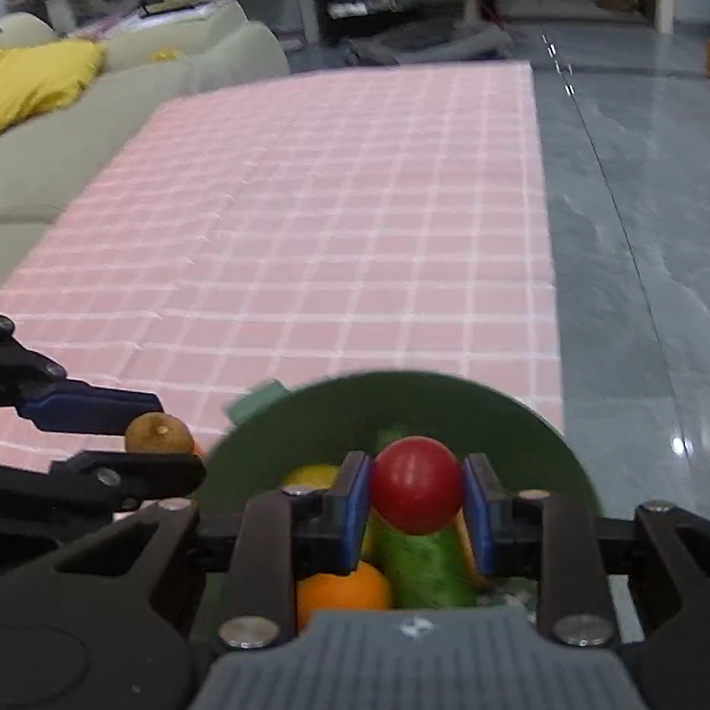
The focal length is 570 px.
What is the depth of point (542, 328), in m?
0.422
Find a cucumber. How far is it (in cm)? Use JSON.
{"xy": [428, 570], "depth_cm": 22.8}
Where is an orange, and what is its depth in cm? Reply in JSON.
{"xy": [360, 590], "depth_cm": 21.9}
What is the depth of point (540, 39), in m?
2.296
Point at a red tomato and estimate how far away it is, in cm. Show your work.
Pixel: (415, 473)
Opposite edges: (416, 436), (416, 534)
Span in the image = 534 - 436 = 98 px
Actual span ≈ 2.6 cm
Distance = focal length × actual span / span in the image = 570 × 2.6 / 98 = 15.1 cm
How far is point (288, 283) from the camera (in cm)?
49.2
